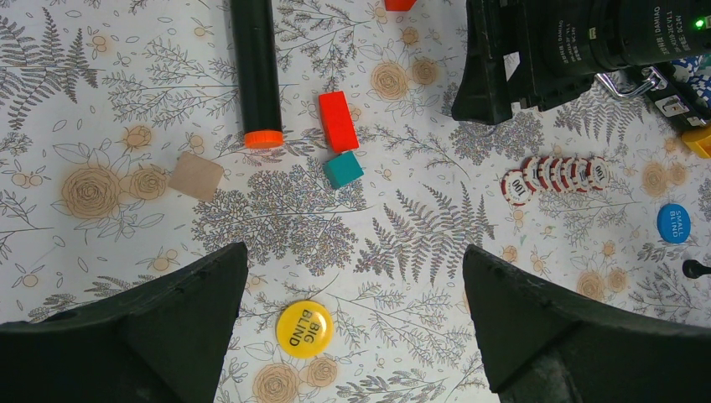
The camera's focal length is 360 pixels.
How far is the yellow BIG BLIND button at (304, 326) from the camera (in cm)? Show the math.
Physical size ≈ 5.0 cm
Edges: (304, 300), (304, 358)
Size in pixels = 358 − 300 = 58 px
Depth = focal length × physical size / size in pixels = 360 × 5.0 / 58 = 31.0 cm
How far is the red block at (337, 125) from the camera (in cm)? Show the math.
Physical size ≈ 5.4 cm
Edges: (328, 93), (345, 150)
Size in pixels = √((345 − 328)² + (150 − 93)²) = 59 px
Depth = focal length × physical size / size in pixels = 360 × 5.4 / 59 = 32.9 cm
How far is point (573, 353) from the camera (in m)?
0.07
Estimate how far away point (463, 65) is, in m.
0.39
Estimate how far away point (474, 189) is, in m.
0.38
